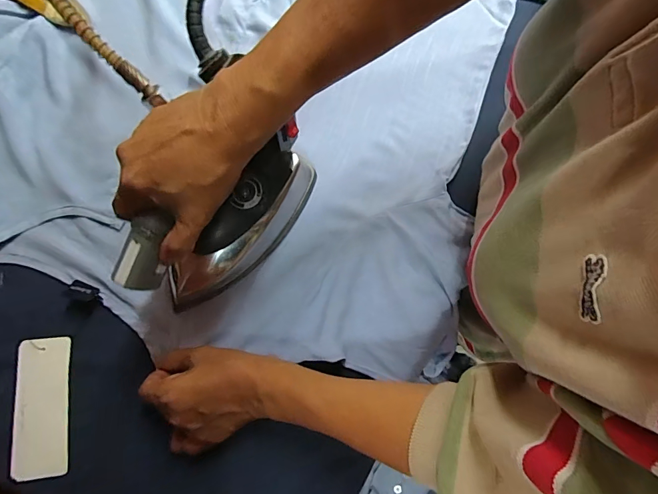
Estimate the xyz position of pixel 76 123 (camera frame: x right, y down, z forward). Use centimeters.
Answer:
(-27.4, -13.5, 43.1)

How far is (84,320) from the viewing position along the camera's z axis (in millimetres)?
386

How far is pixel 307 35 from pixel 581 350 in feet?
0.746

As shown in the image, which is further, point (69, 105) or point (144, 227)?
point (69, 105)

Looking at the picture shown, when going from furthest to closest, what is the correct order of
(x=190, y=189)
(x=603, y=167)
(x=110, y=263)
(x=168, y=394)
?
1. (x=110, y=263)
2. (x=168, y=394)
3. (x=190, y=189)
4. (x=603, y=167)

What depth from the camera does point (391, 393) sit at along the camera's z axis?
29.5 centimetres

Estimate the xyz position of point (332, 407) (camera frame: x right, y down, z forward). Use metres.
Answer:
(0.003, 0.128, 0.300)

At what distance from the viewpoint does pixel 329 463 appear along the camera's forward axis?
0.348 meters

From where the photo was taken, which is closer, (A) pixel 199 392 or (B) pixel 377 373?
(A) pixel 199 392

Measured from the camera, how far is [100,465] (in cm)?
34.7

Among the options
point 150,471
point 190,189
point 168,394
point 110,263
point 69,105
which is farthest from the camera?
point 69,105

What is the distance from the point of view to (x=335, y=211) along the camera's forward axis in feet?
1.308

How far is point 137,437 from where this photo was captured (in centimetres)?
35.3

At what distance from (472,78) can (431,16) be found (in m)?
0.217

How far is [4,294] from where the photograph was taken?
39.1cm

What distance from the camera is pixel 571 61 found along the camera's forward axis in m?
0.203

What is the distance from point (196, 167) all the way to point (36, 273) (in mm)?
266

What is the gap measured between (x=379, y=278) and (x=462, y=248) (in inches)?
3.64

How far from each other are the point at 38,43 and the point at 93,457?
439 mm

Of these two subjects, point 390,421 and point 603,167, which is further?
point 390,421

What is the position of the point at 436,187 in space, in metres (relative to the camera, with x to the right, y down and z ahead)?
(0.113, -0.063, 0.391)

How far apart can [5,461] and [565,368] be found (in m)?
0.464

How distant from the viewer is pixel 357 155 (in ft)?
1.359
